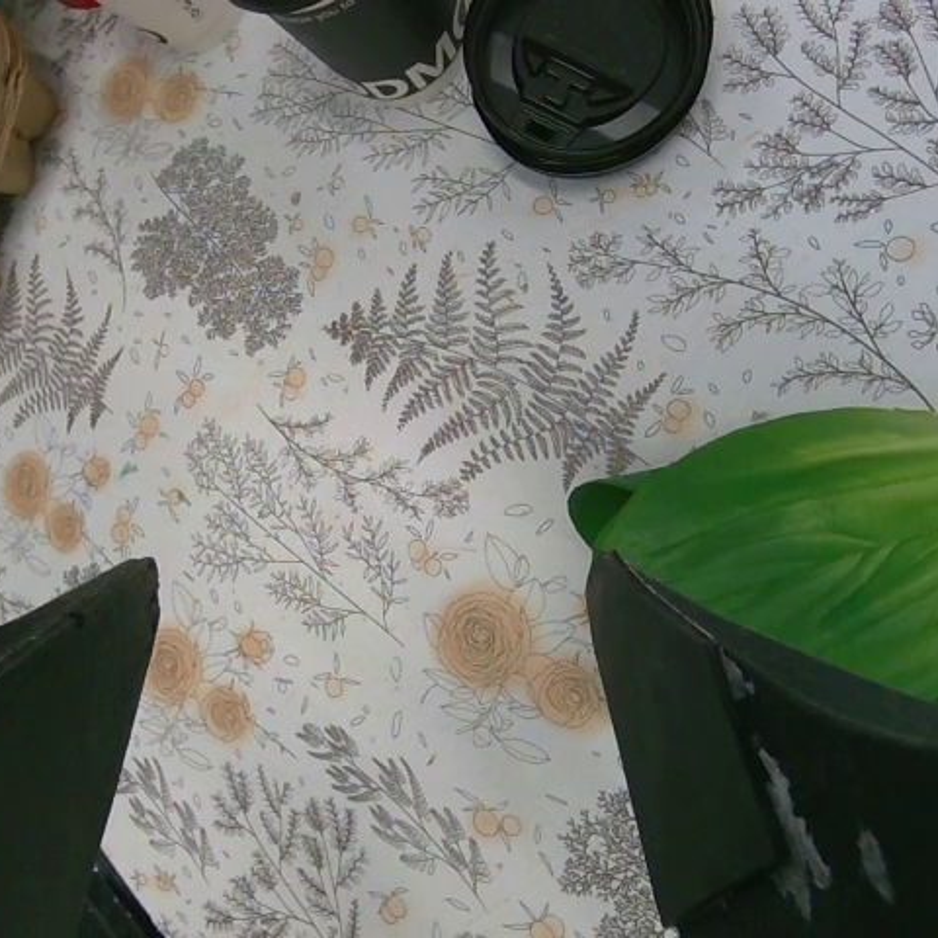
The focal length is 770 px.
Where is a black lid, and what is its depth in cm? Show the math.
Position in the image: (581, 83)
Endpoints: (471, 87), (700, 87)
Size in pixels = 700 - 471 = 229 px
Actual size: about 8.6 cm
Depth = focal length * actual size / size in pixels = 770 * 8.6 / 229 = 28.9 cm
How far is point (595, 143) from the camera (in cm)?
30.3
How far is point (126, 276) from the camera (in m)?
0.431
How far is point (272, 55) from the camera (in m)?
0.397
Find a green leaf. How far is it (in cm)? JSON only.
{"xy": [841, 532], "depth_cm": 22.1}
